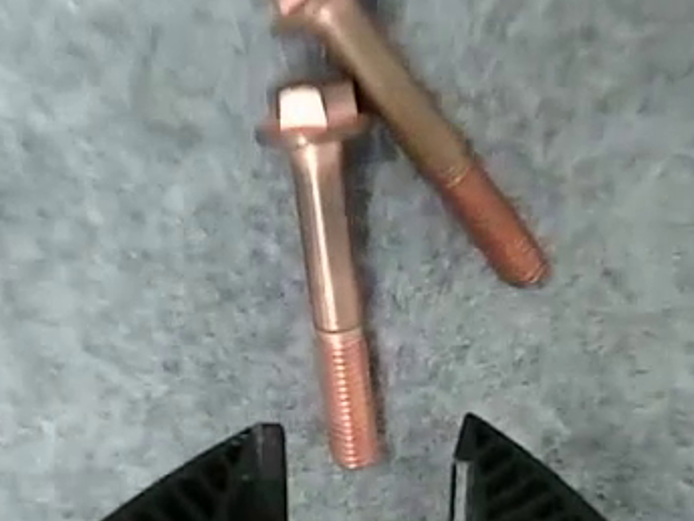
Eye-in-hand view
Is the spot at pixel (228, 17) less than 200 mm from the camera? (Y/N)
Y
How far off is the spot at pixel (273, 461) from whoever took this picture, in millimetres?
122 mm
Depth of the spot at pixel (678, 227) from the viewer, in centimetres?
18.9 cm
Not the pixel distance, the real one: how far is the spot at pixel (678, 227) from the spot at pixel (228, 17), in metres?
0.098 m
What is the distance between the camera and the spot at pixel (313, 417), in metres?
0.184 m
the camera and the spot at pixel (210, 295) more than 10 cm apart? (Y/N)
Y
